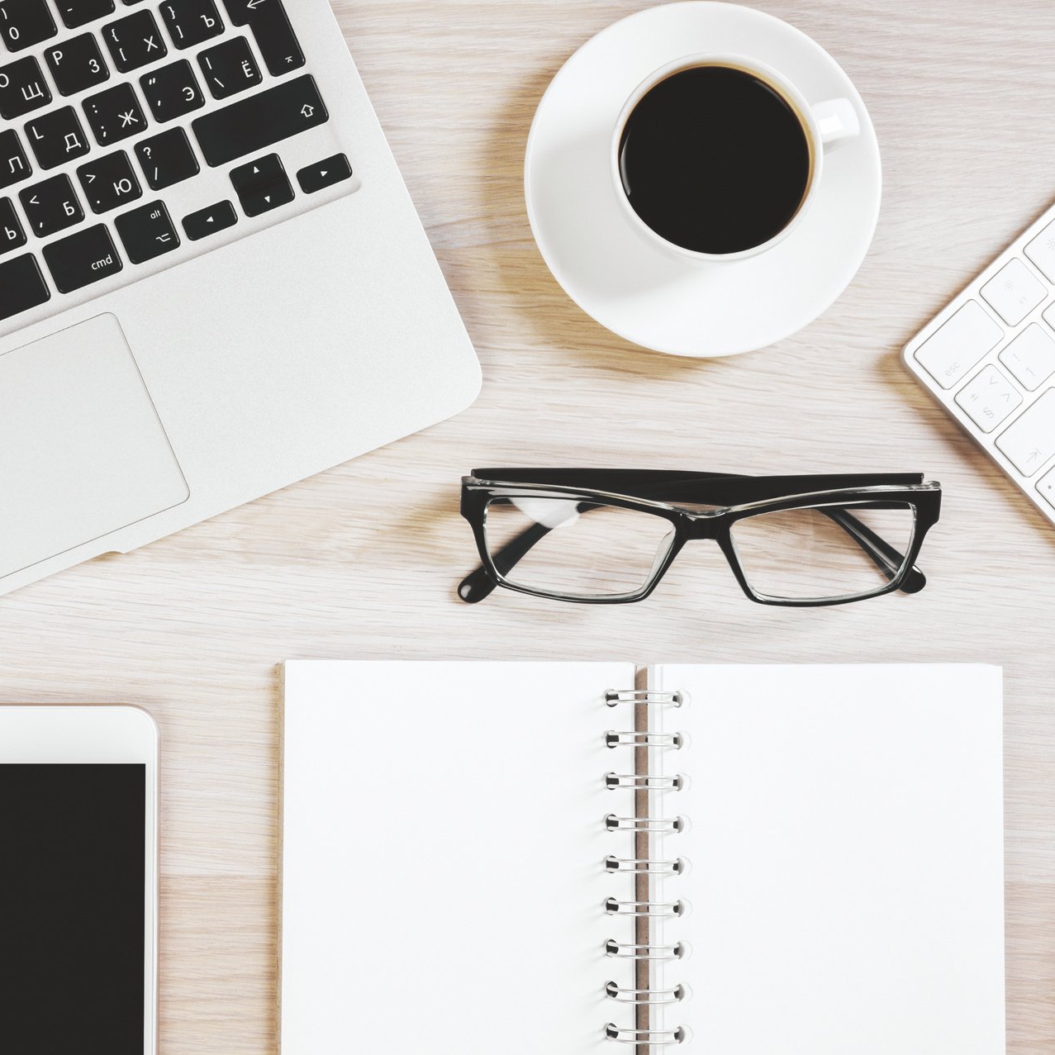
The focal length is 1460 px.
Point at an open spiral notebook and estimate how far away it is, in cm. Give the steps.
Position in the image: (643, 907)
Edges: (286, 907), (1000, 907)
Size in the image = 1000 - 286 = 714 px
True size: about 22.2 cm
Depth = focal length * true size / size in the image = 1460 * 22.2 / 714 = 45.4 cm
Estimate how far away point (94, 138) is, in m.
0.431
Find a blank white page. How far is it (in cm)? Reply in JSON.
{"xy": [446, 907], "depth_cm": 45.2}
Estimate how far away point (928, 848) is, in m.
0.457
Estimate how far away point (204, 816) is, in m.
0.457
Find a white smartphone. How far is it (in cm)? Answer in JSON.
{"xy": [48, 933], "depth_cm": 44.4}
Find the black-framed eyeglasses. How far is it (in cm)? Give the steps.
Position in the image: (684, 510)
Edges: (468, 520), (925, 535)
Size in the image = sqrt((925 - 468)^2 + (535 - 520)^2) = 457 px
True size: about 14.4 cm
Depth = focal length * true size / size in the image = 1460 * 14.4 / 457 = 46.0 cm
